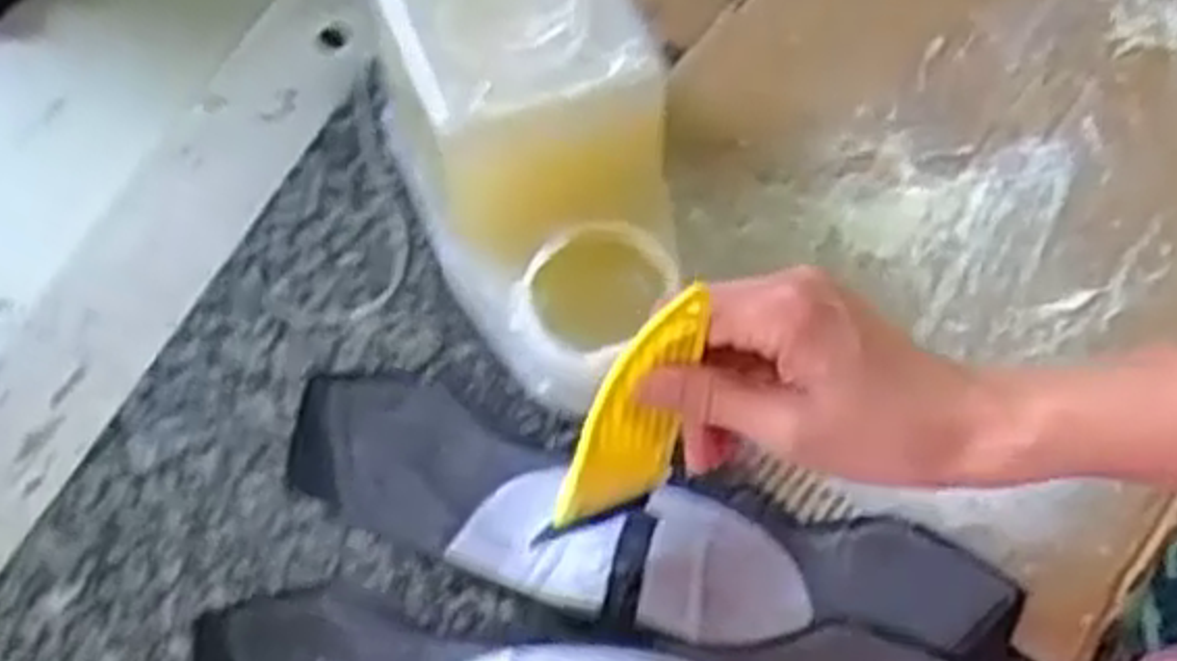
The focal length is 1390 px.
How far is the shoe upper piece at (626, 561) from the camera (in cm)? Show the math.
Opposite edges: (290, 437), (999, 644)
Physical size: about 32.1 cm
Size in pixels = sqrt((999 - 290)^2 + (644 - 437)^2) = 739 px
Depth = focal length * physical size / size in pixels = 1390 * 32.1 / 739 = 60.4 cm
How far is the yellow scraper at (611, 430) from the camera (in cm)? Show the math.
Opposite edges: (693, 283), (593, 524)
Physical size: about 9.9 cm
Size in pixels = sqrt((693 - 593)^2 + (524 - 283)^2) = 261 px
Depth = focal length * physical size / size in pixels = 1390 * 9.9 / 261 = 52.7 cm
